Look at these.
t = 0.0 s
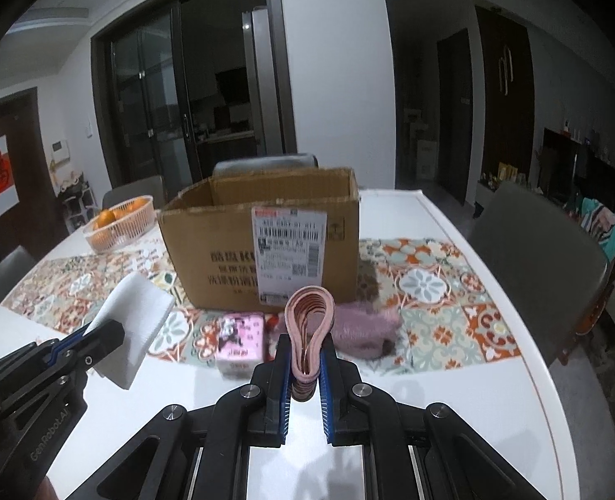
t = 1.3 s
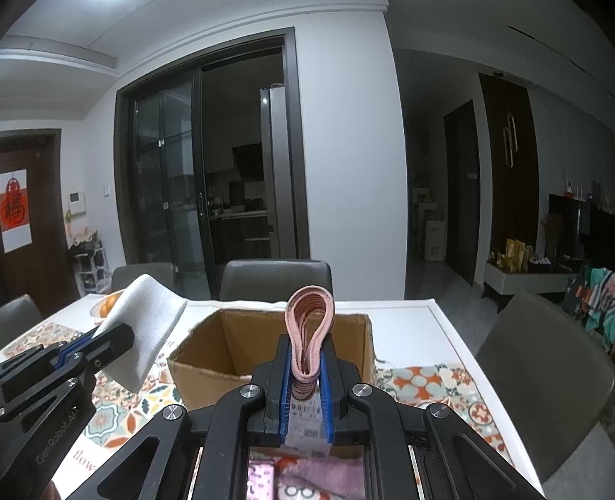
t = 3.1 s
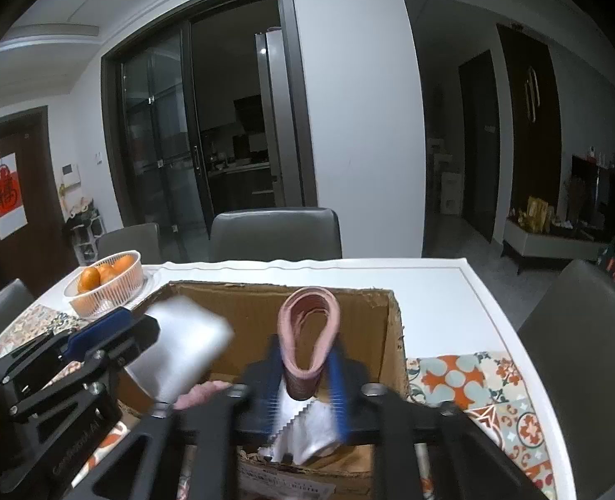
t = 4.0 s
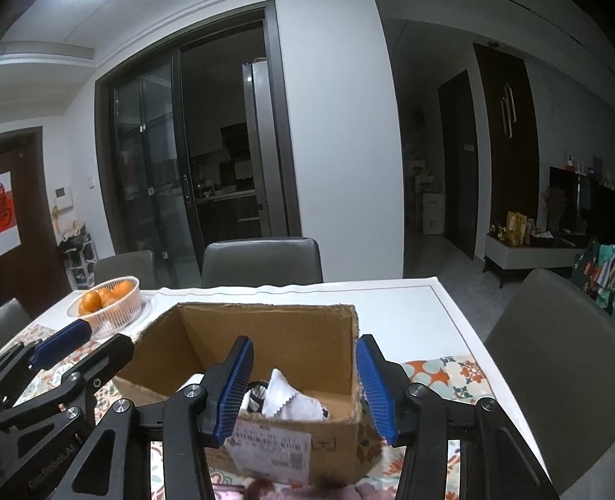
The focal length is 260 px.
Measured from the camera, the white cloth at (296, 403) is 22.7 cm away.
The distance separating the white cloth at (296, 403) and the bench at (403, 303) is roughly 36.7 cm.
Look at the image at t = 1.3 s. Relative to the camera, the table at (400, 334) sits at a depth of 52.7 cm.
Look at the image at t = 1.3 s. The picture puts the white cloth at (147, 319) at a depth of 14.1 cm.
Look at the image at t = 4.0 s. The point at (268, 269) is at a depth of 69.3 cm.
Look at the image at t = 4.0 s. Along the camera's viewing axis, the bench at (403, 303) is 51.7 cm out.
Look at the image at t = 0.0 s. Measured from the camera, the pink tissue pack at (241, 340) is 25.1 cm away.
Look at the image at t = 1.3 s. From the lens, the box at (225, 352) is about 37.5 cm away.
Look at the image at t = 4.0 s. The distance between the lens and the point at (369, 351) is 10.1 cm.
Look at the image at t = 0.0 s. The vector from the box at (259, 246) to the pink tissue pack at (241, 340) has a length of 10.1 cm.
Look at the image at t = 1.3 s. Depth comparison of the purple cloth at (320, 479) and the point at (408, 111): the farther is the point at (408, 111).
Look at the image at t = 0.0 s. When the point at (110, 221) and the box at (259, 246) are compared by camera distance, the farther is the point at (110, 221).
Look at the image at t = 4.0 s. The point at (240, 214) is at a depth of 345.0 cm.
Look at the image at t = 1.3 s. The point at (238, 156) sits 352.7 cm from the camera.
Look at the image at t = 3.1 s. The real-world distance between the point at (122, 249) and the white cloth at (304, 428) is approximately 87.4 cm.
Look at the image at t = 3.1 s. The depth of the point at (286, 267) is 57.4 cm.
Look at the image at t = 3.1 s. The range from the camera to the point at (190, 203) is 163.9 cm.
